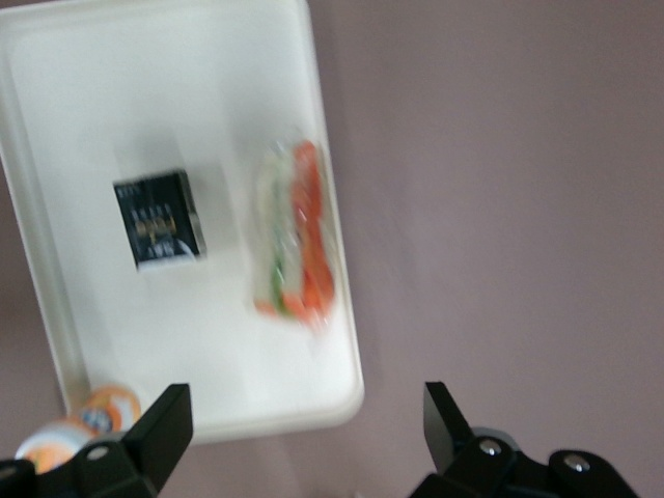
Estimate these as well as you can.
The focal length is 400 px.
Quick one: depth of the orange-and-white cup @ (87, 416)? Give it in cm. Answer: 31.9 cm
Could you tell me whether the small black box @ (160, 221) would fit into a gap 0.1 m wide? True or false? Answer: True
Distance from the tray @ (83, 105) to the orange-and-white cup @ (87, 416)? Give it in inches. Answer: 10.0 in
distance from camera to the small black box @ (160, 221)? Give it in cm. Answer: 31.2 cm
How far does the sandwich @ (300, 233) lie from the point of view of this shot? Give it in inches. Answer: 12.3 in
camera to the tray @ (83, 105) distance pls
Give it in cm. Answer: 32.9 cm
